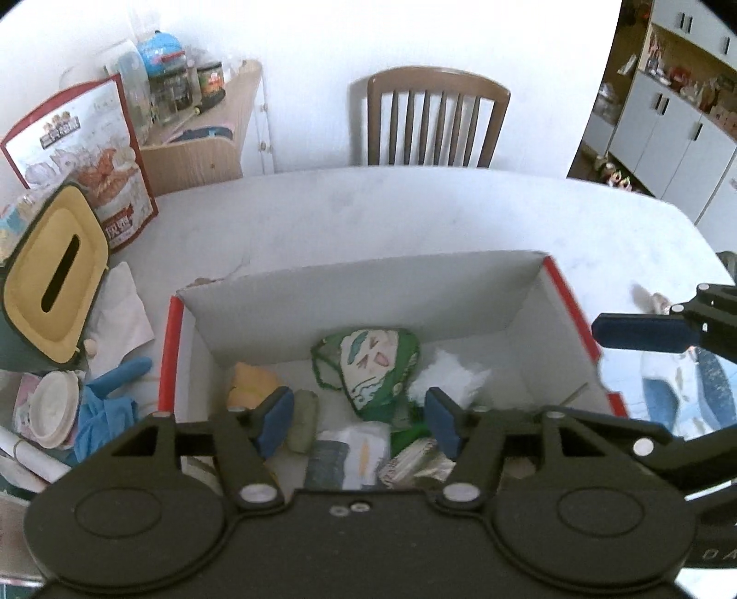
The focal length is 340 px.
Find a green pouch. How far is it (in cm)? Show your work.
Location: (372, 362)
Edges: (315, 345), (405, 383)
Size in the image = sqrt((405 - 315)^2 + (383 - 345)^2) = 98 px
True size ≈ 7.4 cm
Distance = focal length * true size / size in the image = 340 * 7.4 / 98 = 25.7 cm
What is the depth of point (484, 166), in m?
1.013
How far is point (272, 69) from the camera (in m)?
0.769
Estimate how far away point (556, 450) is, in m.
0.070
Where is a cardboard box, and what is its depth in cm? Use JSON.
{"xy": [505, 310], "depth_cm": 27.8}
